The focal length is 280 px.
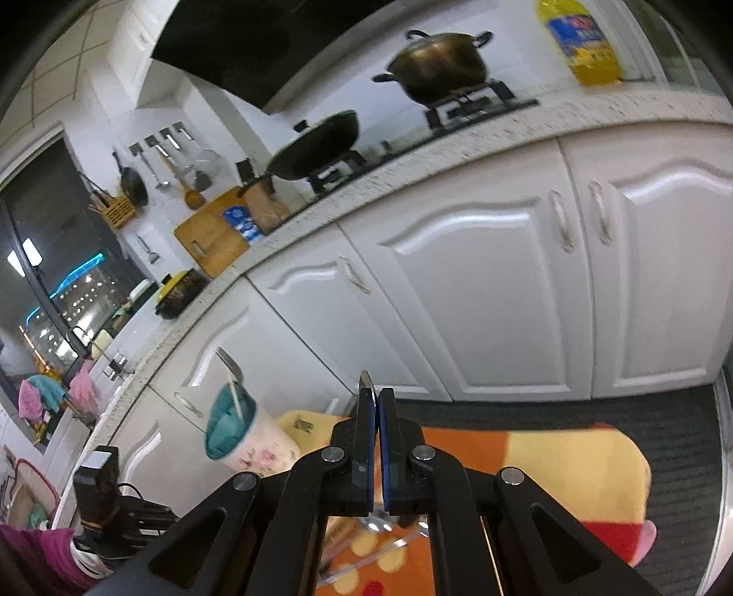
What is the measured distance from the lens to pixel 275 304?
2.944ft

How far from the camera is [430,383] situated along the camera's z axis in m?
0.85

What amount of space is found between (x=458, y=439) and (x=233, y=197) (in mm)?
1267

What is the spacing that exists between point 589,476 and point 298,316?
86.0 centimetres

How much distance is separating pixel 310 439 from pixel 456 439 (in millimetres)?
240

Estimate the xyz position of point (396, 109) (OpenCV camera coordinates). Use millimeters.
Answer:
(94, -754, 774)

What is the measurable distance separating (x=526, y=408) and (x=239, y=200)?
4.493 ft

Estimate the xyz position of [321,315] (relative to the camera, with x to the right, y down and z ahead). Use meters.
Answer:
(-0.142, -0.029, 0.832)

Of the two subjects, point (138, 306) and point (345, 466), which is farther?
point (138, 306)

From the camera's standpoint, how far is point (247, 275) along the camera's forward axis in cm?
84.7

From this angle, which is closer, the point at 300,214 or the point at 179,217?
the point at 300,214

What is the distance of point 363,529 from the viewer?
0.859 ft

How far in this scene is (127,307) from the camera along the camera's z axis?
3.141ft

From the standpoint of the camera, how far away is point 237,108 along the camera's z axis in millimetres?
934

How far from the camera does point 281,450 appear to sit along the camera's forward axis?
37.4 centimetres

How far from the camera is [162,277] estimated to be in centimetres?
106.2

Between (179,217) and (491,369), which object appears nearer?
(491,369)

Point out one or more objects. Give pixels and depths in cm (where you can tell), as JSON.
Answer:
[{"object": "pot", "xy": [437, 66]}, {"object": "cloth", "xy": [549, 458], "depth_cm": 21.2}, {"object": "cup", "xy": [242, 431], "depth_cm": 34.3}, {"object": "wok", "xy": [316, 146], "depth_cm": 64.0}, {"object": "fork", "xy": [228, 361], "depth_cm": 34.8}]
